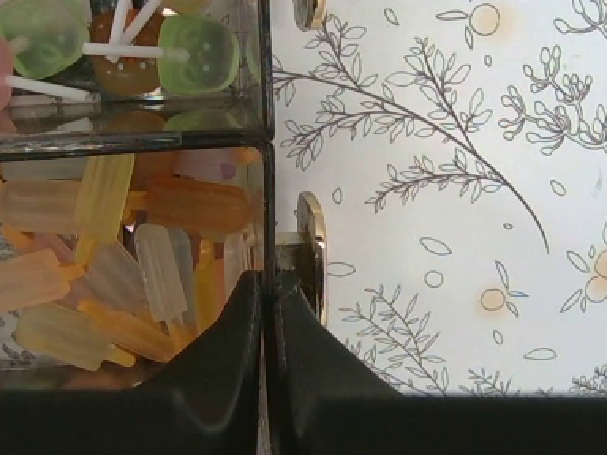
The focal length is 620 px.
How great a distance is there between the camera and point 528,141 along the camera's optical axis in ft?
0.636

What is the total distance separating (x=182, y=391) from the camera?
7.8 cm

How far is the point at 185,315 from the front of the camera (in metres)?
0.183

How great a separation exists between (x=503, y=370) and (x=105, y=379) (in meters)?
0.133

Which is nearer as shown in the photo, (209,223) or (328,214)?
(209,223)

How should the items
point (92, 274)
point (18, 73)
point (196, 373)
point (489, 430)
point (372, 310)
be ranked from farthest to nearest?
point (372, 310) → point (92, 274) → point (18, 73) → point (196, 373) → point (489, 430)

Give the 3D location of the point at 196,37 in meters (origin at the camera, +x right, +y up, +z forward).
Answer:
(-0.028, 0.050, 0.162)

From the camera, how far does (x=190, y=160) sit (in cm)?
17.0

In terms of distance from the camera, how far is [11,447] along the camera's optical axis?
32 mm

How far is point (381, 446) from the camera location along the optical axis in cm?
3.3

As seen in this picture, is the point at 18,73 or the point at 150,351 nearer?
the point at 18,73

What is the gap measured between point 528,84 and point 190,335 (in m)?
0.127

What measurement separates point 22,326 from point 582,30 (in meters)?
0.189

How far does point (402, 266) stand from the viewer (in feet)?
0.660

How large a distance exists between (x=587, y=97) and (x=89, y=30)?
147 millimetres

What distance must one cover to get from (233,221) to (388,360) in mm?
78

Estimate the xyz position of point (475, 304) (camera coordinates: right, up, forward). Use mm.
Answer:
(57, -25, 209)

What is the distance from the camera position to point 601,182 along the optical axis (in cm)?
20.2

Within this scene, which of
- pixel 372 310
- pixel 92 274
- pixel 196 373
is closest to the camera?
pixel 196 373

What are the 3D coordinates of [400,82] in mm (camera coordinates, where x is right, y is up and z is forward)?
(28, 43, 182)

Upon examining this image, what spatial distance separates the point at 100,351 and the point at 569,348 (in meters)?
0.158

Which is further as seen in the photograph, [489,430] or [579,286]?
[579,286]

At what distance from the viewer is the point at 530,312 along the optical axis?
0.213 metres
